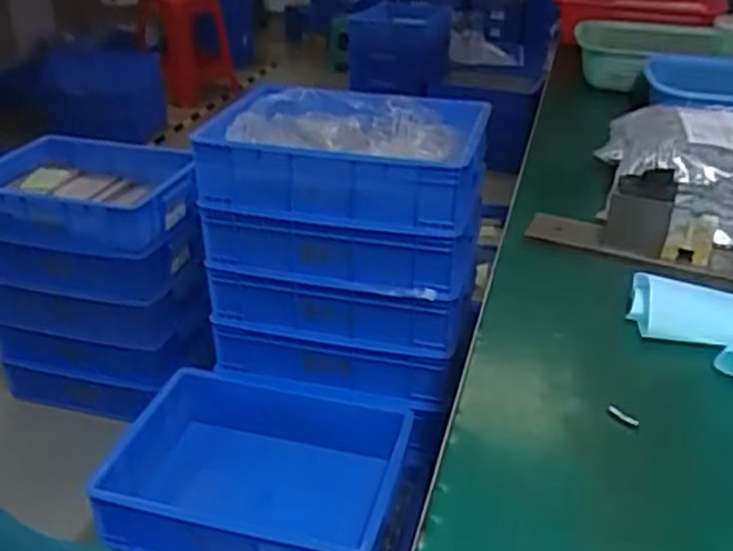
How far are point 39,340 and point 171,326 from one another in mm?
282

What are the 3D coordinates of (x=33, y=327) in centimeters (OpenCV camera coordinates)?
(-67.7, 10.5, 157.6)

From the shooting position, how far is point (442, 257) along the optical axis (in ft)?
3.664

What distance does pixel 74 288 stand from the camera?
1.492 m

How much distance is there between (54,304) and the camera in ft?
5.006

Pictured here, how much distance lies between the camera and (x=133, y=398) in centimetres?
159.2

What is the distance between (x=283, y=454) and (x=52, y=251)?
23.45 inches

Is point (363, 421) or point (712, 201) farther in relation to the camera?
point (363, 421)

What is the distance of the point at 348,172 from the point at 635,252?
1.574 ft

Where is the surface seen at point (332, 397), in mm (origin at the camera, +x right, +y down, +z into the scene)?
(-55, 197, 1254)

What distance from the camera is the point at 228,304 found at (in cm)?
123.6

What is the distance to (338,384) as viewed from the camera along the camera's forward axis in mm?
1243

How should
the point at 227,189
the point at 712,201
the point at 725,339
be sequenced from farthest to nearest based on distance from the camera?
the point at 227,189, the point at 712,201, the point at 725,339

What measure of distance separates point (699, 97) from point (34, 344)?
132.5 centimetres

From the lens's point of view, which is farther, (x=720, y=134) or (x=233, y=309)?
(x=233, y=309)

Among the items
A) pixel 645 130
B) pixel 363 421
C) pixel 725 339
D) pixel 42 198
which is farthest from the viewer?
pixel 42 198

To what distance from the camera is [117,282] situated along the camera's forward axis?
1494 mm

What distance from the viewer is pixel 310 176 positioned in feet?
3.597

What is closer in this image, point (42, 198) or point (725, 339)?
point (725, 339)

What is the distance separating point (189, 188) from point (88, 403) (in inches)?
20.78

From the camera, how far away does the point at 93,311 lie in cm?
151.0

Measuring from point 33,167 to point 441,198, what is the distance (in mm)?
996

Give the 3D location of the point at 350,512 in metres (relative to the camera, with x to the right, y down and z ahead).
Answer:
(-0.026, 0.389, 1.272)
